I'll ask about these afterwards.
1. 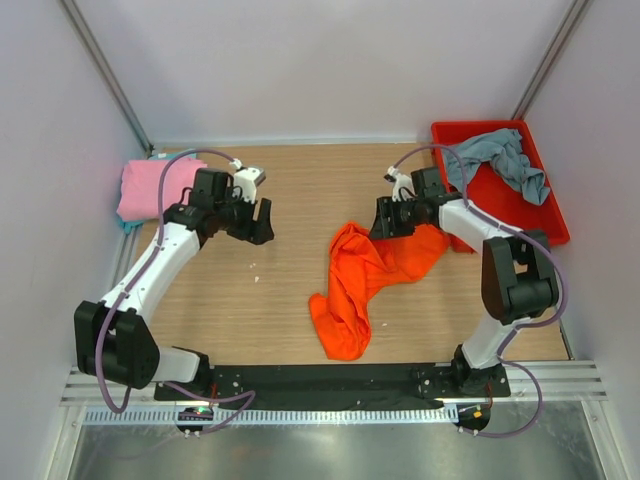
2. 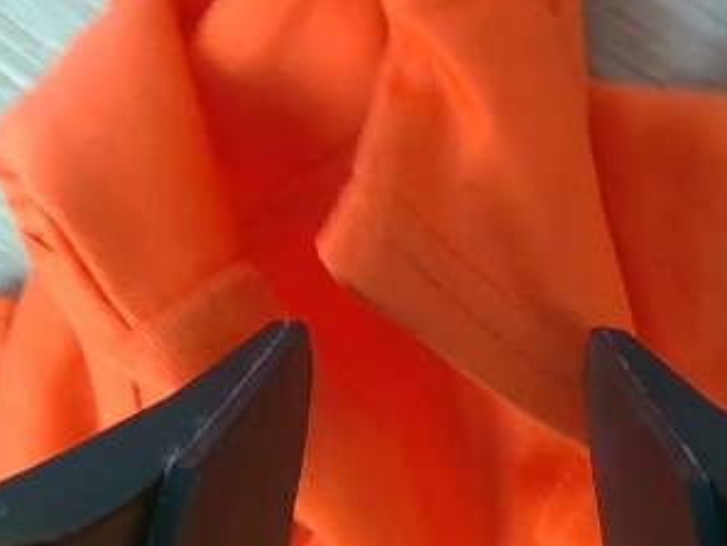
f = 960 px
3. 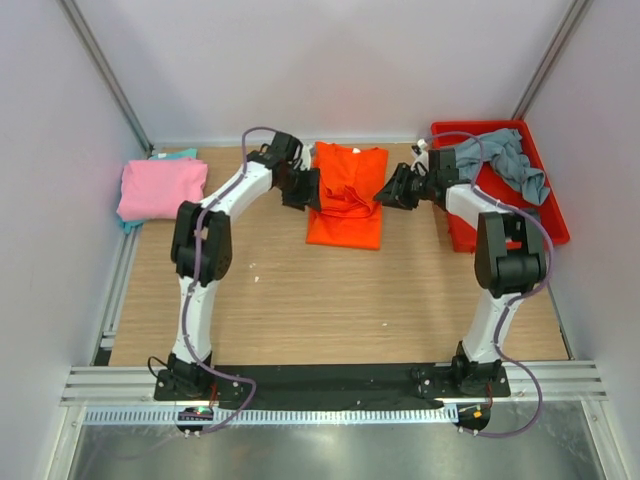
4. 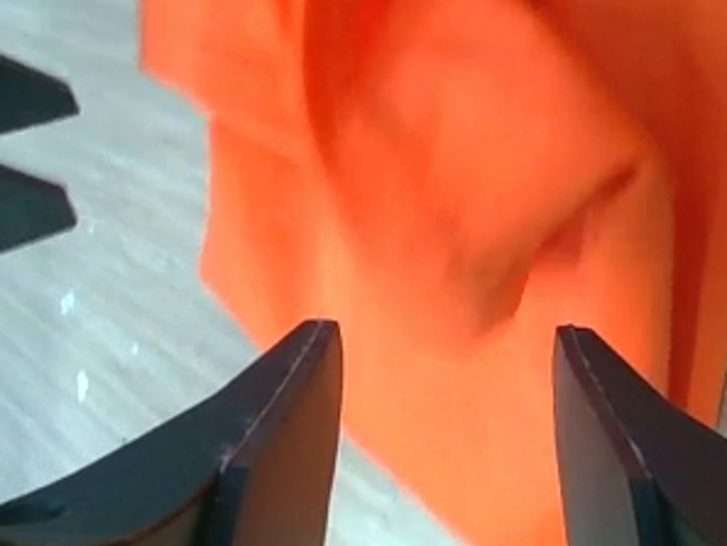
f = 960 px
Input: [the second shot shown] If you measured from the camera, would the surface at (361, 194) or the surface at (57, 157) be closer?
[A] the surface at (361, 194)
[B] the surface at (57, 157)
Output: [A]
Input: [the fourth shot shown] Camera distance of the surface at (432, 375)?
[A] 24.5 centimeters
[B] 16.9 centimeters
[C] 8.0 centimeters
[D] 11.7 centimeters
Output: [A]
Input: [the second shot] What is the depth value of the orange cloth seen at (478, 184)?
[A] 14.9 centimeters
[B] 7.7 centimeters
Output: [A]
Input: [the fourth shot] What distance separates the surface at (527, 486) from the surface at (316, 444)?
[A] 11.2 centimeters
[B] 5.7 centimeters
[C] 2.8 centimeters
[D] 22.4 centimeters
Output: [A]
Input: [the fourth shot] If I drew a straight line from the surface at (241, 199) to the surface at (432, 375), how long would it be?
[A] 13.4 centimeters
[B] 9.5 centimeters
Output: [B]
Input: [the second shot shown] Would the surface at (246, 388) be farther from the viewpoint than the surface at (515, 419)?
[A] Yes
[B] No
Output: [B]
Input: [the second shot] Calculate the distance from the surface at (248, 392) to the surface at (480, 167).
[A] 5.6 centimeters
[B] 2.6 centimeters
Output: [A]
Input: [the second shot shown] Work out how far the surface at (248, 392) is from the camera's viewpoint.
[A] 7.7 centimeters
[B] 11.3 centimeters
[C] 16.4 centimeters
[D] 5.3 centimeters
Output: [B]
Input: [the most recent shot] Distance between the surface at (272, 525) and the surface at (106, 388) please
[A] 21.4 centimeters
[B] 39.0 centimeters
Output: [B]
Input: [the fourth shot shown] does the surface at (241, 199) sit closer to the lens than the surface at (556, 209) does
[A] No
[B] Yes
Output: [A]
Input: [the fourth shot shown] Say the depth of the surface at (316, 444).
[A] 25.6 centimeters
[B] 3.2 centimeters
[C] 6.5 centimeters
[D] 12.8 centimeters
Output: [D]
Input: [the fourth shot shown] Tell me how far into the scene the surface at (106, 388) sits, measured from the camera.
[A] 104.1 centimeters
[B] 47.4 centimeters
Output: [B]
